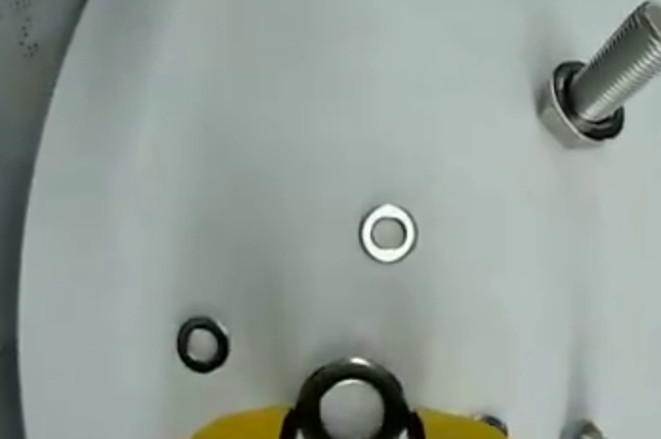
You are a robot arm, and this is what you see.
### To pick up the small steel washer at (386,254), how wide is it across?
18 millimetres.

